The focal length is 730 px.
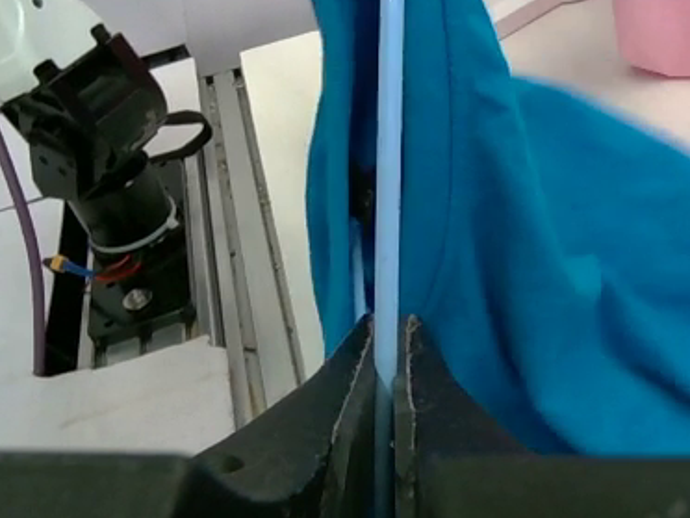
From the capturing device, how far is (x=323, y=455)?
0.079 m

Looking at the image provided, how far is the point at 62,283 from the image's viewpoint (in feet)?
1.805

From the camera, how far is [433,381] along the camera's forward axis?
0.344ft

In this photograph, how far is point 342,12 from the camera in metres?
0.153

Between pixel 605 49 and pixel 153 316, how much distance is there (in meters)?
0.437

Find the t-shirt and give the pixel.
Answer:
(627, 296)

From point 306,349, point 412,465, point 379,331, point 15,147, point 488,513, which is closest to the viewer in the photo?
point 488,513

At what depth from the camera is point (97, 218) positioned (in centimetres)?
51.4

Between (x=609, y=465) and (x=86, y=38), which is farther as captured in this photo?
(x=86, y=38)

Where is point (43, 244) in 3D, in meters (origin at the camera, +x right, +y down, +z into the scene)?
(-0.236, -0.012, 0.600)

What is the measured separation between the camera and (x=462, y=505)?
0.034m

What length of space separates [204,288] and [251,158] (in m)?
0.166

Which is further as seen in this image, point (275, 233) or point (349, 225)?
point (275, 233)

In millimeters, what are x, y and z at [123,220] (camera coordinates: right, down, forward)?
(-151, -27, 516)

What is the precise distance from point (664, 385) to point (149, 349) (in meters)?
0.314

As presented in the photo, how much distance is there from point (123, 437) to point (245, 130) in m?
0.332

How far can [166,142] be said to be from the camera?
0.639 meters

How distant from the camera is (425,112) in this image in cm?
16.0
